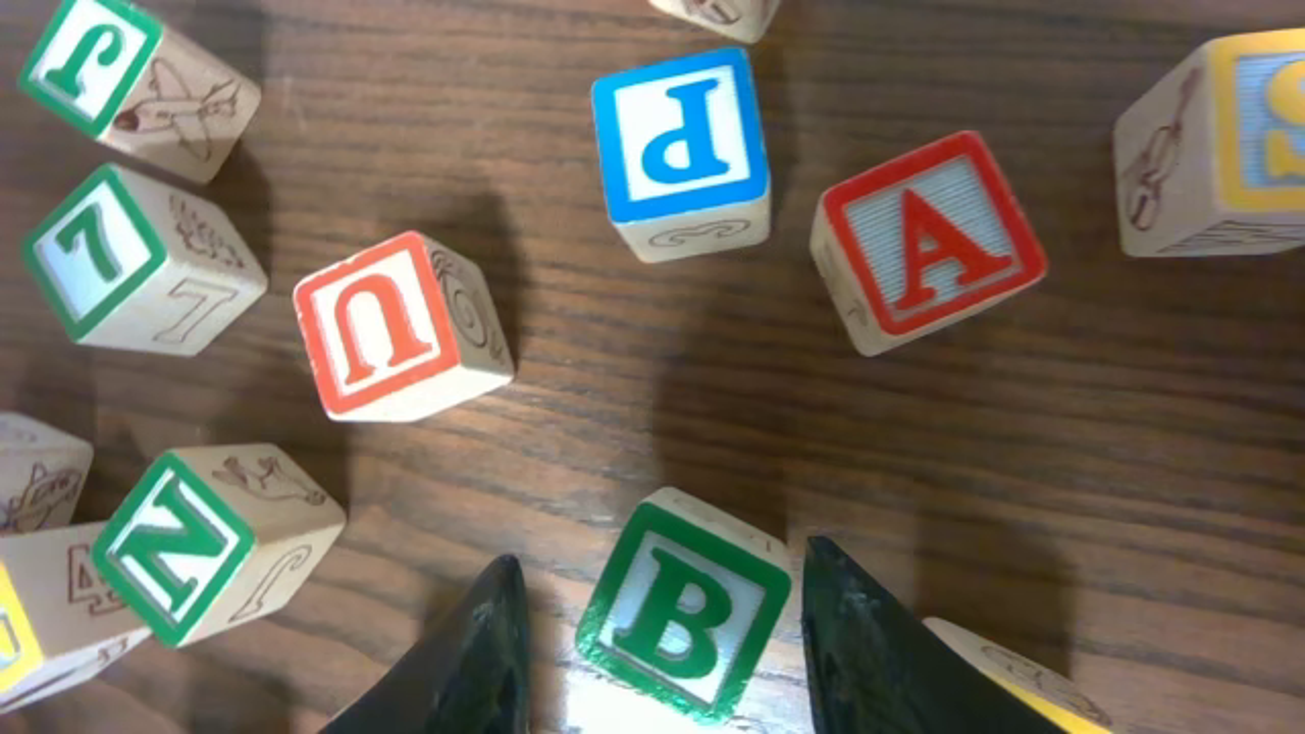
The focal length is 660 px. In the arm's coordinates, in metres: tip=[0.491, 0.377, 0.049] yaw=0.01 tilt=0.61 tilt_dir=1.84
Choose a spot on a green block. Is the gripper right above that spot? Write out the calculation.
Green block: pixel (696, 584)
Where the gripper would land: (665, 583)
Error right in the image ≈ 0.005 m
Error up in the image ≈ 0.000 m
Image right, in the arm's axes = (cos(yaw), sin(yaw)) = (cos(0.01), sin(0.01)) = (1.000, 0.010)
Image up, in the arm's axes = (-sin(yaw), cos(yaw)) = (-0.010, 1.000)
Move = error right × image right + error up × image up = 0.005 × (1.000, 0.010) + 0.000 × (-0.010, 1.000) = (0.005, 0.000) m
New position = tip + move = (0.491, 0.377) + (0.005, 0.000) = (0.496, 0.377) m
Length of the move = √(0.005² + 0.000²) = 0.005 m
Lined up (within 0.02 m)? 0.005 < 0.02, so yes
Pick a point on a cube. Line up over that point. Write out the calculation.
Cube: pixel (677, 115)
Where the gripper would land: (665, 583)
Error right in the image ≈ 0.003 m
Error up in the image ≈ 0.084 m
Image right, in the arm's axes = (cos(yaw), sin(yaw)) = (cos(0.01), sin(0.01)) = (1.000, 0.010)
Image up, in the arm's axes = (-sin(yaw), cos(yaw)) = (-0.010, 1.000)
Move = error right × image right + error up × image up = 0.003 × (1.000, 0.010) + 0.084 × (-0.010, 1.000) = (0.002, 0.084) m
New position = tip + move = (0.491, 0.377) + (0.002, 0.084) = (0.493, 0.461) m
Length of the move = √(0.002² + 0.084²) = 0.084 m
Lined up before moving (within 0.02 m)? 0.084 ≥ 0.02, so no
